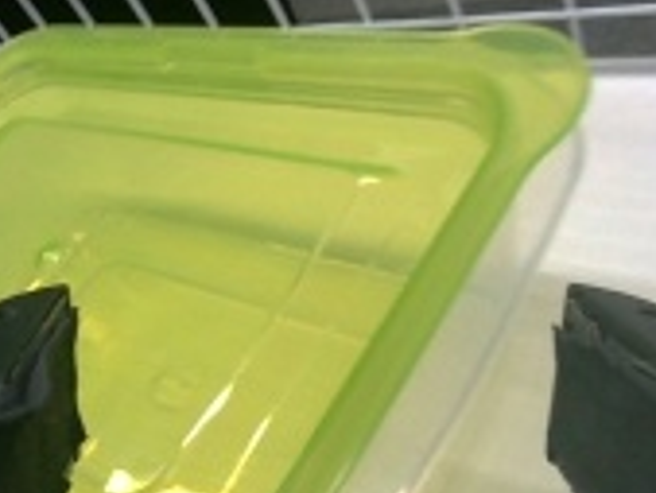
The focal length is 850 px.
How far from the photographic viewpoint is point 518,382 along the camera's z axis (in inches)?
14.52

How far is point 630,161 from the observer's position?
40.4cm

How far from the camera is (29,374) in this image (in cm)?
8.3

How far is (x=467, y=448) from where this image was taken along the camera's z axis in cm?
36.1

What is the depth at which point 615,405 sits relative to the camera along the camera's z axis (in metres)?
0.093

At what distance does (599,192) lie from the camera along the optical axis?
399mm

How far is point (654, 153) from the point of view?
0.402 metres

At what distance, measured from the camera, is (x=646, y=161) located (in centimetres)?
40.1

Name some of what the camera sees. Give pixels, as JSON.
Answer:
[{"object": "container", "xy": [199, 258]}]
